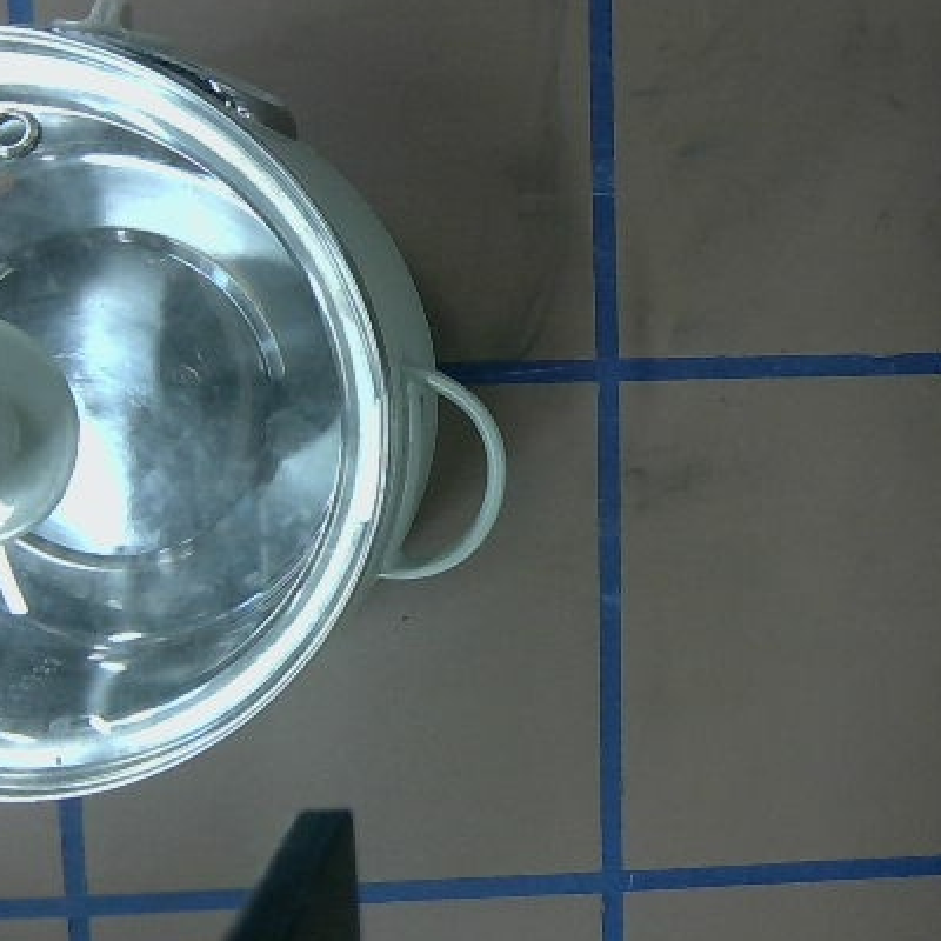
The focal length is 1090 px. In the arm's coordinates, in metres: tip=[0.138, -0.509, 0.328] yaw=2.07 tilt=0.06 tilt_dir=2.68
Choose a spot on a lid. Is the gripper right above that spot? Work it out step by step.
Lid: at (114, 422)
Going straight down, the gripper lands at: (589, 513)
Offset right in the image ≈ -0.176 m
Offset up in the image ≈ 0.048 m
Image right, in the arm's axes = (cos(yaw), sin(yaw)) = (cos(2.07), sin(2.07)) = (-0.479, 0.878)
Image up, in the arm's axes = (-sin(yaw), cos(yaw)) = (-0.878, -0.479)
Move = offset right · image right + offset up · image up = -0.176 · (-0.479, 0.878) + 0.048 · (-0.878, -0.479) = (0.042, -0.178) m
New position = tip + move = (0.138, -0.509) + (0.042, -0.178) = (0.180, -0.687) m
Distance to move = √(0.042² + (-0.178)²) = 0.183 m
Lined up (within 0.02 m)? 0.183 ≥ 0.02, so no
